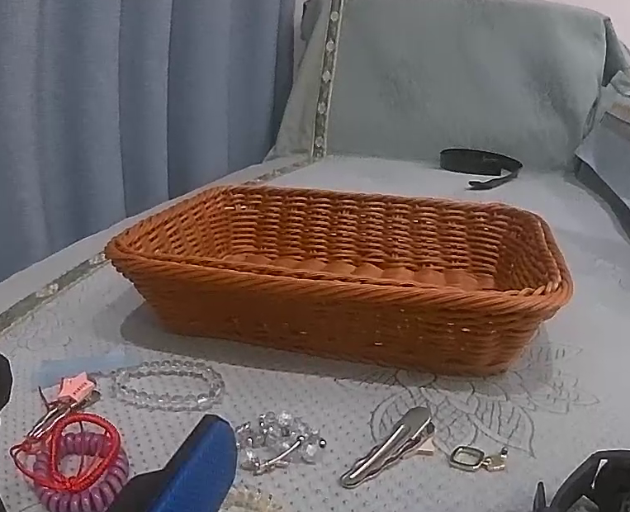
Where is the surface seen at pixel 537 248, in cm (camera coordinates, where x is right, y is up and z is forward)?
(14.6, 0.6, 31.5)

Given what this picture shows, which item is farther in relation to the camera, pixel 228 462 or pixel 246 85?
pixel 246 85

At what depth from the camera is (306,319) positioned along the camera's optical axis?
28.9 cm

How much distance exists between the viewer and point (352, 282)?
26.2 cm

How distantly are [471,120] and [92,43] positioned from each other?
85.5 centimetres

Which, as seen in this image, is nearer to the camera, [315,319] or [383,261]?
[315,319]

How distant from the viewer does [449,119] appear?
115.7 cm

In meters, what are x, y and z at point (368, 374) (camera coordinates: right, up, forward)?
(0.030, -0.069, 0.291)

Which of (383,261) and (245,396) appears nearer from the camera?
(245,396)

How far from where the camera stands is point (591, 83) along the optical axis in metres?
1.06

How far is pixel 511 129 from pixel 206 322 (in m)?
1.01

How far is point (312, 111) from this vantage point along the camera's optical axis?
4.120ft

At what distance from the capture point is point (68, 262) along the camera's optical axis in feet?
1.67

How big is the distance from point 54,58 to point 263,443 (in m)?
0.69

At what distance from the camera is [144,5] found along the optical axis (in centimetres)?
77.6

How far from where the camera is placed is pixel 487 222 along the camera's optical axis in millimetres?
403

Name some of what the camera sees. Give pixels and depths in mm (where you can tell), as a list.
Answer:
- small gold charm (477, 458): 215 mm
- clear bead bracelet (167, 386)
- silver hair clip (386, 446): 222 mm
- black band (481, 165)
- empty brown wicker basket (340, 268)
- purple coil hair tie (84, 503)

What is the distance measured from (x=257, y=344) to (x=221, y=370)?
32 mm
